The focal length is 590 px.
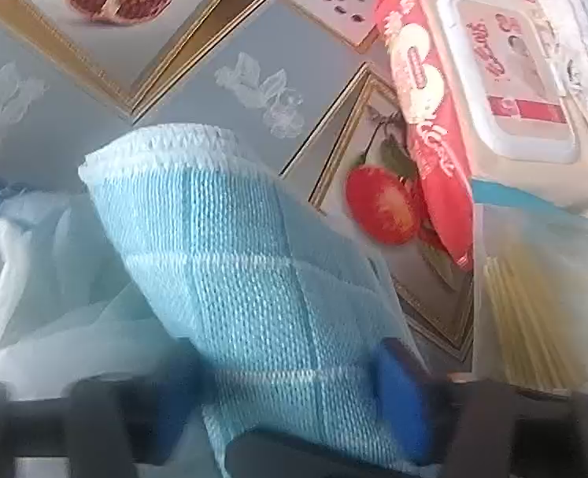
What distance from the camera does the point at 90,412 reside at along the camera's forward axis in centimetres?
8.6

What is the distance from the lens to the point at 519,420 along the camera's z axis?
8.5cm

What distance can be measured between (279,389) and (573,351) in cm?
22.1

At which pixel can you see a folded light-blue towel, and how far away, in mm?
(234,259), 127 mm

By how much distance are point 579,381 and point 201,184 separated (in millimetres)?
247

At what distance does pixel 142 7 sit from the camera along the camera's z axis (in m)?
0.30

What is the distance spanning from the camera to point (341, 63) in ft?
1.10

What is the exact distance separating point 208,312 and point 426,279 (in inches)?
7.24

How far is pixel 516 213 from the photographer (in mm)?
277

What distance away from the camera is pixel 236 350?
0.13 metres

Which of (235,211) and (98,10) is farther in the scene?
(98,10)

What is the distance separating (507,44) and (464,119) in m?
0.07

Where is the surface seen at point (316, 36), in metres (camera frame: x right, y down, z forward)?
(0.014, -0.121, 0.338)

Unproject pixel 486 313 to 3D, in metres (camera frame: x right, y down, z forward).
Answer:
(0.095, 0.037, 0.280)

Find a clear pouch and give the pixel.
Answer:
[542, 290]

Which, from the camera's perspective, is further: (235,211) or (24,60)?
(24,60)

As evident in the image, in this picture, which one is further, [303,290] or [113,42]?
[113,42]

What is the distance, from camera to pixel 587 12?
0.33 m

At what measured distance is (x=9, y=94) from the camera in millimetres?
260
